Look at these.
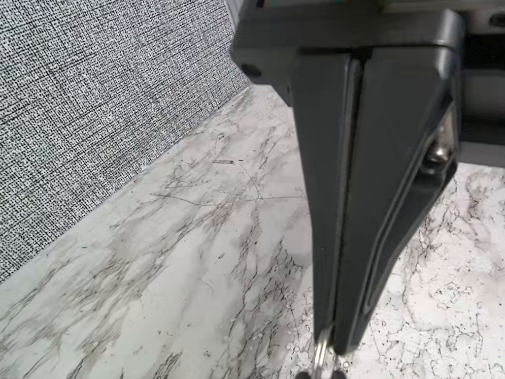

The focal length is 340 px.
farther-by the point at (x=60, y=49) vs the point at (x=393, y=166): 50.7cm
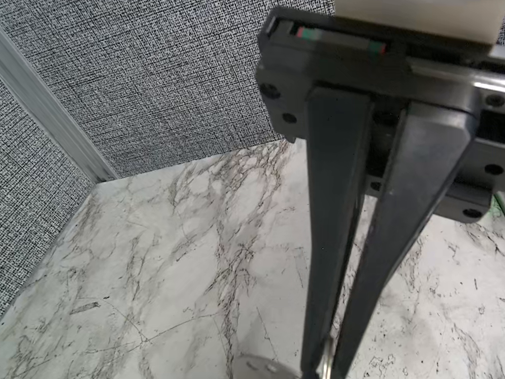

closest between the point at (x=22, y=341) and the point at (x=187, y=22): the point at (x=22, y=341)
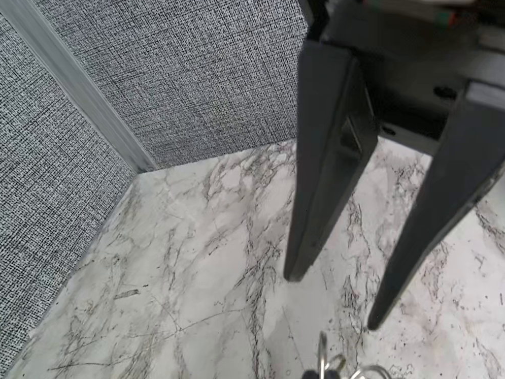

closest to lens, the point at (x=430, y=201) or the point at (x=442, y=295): the point at (x=430, y=201)
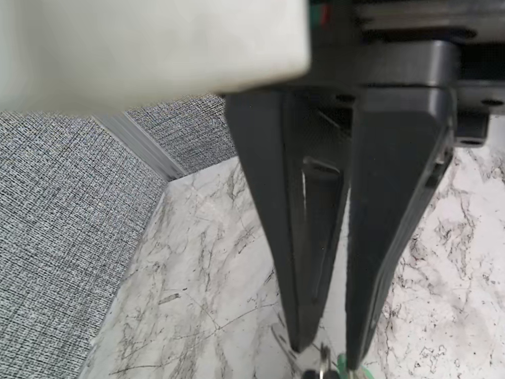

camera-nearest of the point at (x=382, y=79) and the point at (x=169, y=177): the point at (x=382, y=79)
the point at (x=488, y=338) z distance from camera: 26.4cm
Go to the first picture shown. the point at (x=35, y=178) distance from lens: 58.2cm
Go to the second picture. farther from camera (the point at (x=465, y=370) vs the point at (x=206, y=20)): the point at (x=206, y=20)
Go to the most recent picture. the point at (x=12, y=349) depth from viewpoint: 58.0cm
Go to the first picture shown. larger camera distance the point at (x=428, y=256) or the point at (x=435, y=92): the point at (x=428, y=256)
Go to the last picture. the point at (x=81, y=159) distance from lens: 74.4cm
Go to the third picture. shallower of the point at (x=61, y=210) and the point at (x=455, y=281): the point at (x=455, y=281)
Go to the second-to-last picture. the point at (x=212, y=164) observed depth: 70.7cm
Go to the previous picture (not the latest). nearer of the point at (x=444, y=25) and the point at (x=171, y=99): the point at (x=444, y=25)
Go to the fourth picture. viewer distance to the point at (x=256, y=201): 10.3cm
